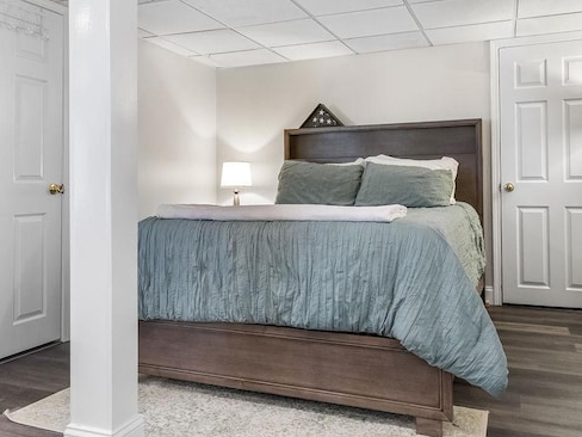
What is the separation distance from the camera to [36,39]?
3.06 m

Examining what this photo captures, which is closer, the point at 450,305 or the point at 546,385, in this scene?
the point at 450,305

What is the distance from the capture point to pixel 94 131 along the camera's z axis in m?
1.68

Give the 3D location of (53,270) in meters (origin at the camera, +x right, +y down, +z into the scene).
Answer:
(-1.48, 0.32, 3.20)

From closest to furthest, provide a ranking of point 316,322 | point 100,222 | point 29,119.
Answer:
point 100,222, point 316,322, point 29,119

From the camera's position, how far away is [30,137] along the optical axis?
3.03 meters

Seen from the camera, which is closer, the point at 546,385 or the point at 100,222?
the point at 100,222

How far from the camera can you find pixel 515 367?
2646 millimetres

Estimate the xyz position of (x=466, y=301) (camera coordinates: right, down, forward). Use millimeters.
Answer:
(646, 304, 1860)

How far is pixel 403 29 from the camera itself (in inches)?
149

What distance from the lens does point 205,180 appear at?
497 cm

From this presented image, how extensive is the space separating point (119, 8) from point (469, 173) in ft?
10.1

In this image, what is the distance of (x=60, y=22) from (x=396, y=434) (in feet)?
10.0

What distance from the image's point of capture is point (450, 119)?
4149 mm

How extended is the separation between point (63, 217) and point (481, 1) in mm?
3015

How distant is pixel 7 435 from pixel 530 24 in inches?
157

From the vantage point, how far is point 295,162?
12.9 feet

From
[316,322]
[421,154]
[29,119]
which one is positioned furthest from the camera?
[421,154]

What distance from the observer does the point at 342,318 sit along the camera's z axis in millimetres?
1998

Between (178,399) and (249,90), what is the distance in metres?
3.33

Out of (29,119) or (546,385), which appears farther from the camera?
(29,119)

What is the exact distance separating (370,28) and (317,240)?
2.32 metres

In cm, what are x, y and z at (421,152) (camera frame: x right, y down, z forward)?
(107, -54, 413)
